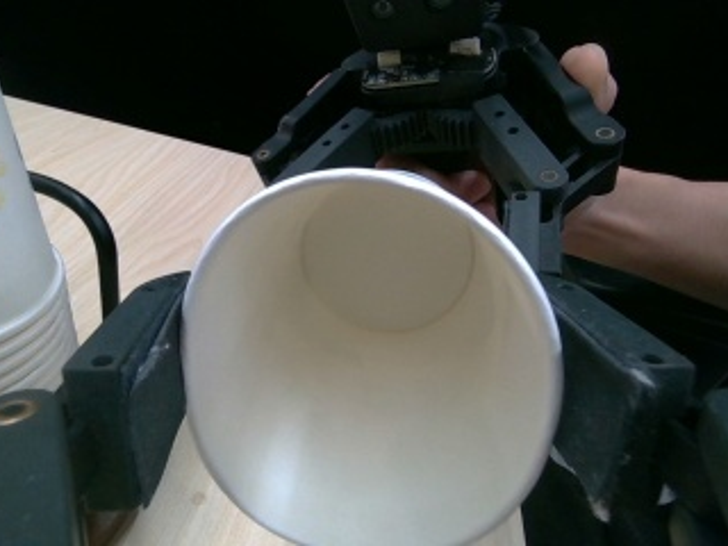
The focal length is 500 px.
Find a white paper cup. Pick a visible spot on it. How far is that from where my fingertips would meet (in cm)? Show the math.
Where the fingertips would meet: at (347, 305), depth ~ 11.4 cm
White paper cup: at (374, 381), depth ~ 12.2 cm
Forward = object depth - fingertip depth = 12.2 - 11.4 = 0.8 cm
Right of the fingertips ~ 0.7 cm
Down from the fingertips ~ 1.9 cm
Distance = sqrt(forward**2 + right**2 + down**2) = sqrt(0.8**2 + 0.7**2 + 1.9**2) = 2.2 cm
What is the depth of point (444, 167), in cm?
19.6
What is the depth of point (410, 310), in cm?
13.9
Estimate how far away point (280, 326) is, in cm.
12.1
